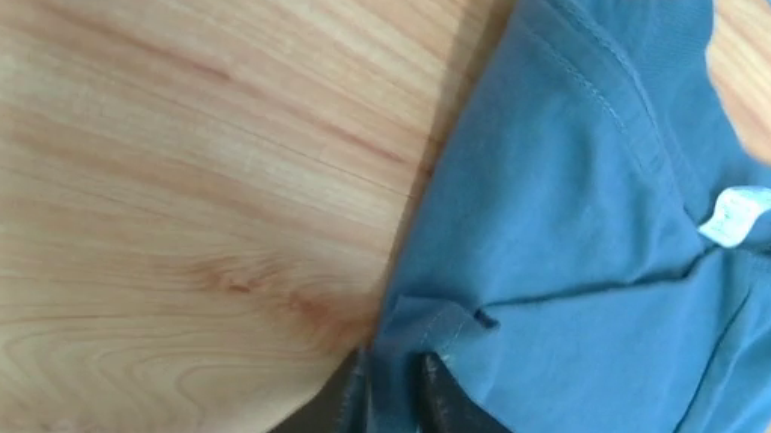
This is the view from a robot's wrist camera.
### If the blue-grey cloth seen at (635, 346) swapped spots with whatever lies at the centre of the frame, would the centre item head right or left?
right

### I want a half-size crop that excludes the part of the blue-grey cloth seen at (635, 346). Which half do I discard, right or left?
right

